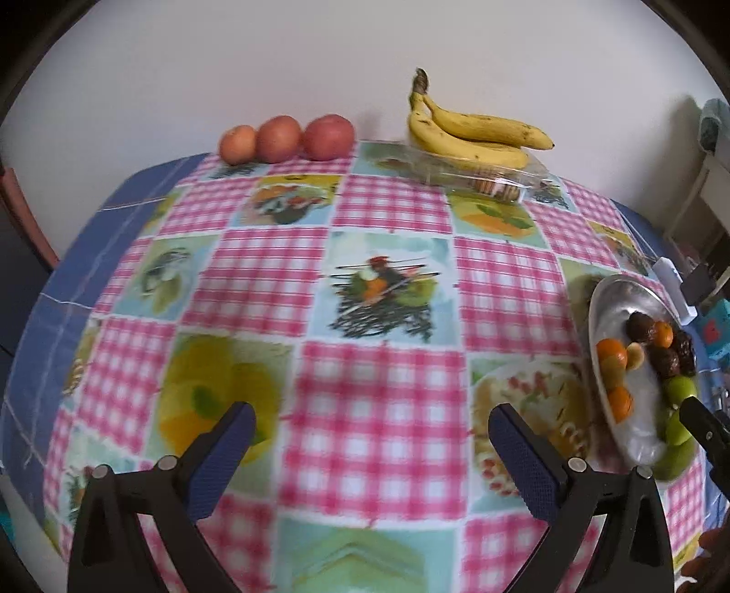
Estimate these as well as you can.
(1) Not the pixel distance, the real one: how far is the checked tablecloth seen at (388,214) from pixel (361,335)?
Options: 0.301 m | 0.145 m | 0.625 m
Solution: 0.145 m
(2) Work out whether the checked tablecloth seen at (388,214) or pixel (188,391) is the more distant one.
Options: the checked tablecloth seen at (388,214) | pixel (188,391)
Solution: the checked tablecloth seen at (388,214)
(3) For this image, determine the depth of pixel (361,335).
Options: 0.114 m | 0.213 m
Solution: 0.213 m
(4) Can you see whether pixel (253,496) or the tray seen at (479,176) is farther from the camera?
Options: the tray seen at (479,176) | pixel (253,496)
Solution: the tray seen at (479,176)
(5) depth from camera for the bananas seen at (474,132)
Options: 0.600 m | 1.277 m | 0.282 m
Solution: 0.282 m
